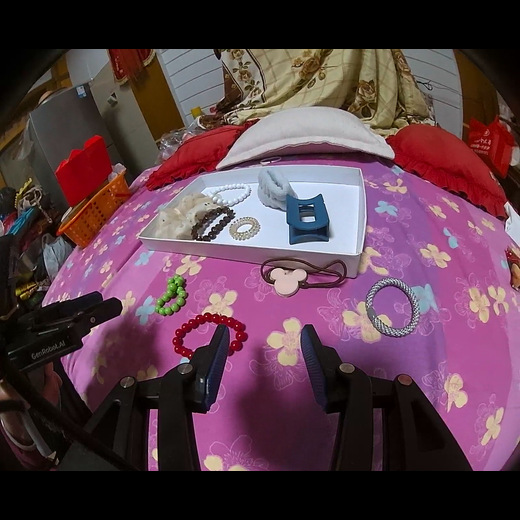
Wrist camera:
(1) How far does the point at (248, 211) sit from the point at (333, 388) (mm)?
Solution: 282 mm
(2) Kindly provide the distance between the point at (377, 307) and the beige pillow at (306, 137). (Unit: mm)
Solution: 389 mm
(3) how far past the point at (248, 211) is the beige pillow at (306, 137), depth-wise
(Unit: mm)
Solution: 53 mm
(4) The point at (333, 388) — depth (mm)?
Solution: 63 mm
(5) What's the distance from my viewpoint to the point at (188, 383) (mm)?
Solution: 69 mm
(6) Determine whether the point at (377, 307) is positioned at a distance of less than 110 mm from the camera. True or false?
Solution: False
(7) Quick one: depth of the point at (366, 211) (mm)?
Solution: 241 mm
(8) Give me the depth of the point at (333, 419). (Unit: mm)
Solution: 115 mm
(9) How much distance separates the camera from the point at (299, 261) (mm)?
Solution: 187 mm
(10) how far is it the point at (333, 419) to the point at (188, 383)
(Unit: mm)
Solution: 113 mm
